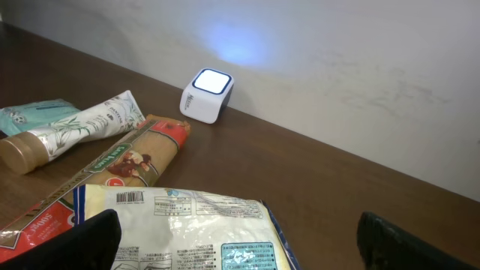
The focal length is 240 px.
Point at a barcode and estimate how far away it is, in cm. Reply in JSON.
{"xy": [133, 196], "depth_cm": 25.1}
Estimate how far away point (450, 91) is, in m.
0.492
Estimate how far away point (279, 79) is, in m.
0.595
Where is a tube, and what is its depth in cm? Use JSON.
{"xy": [31, 148], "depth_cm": 29.4}
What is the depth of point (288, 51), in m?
0.562
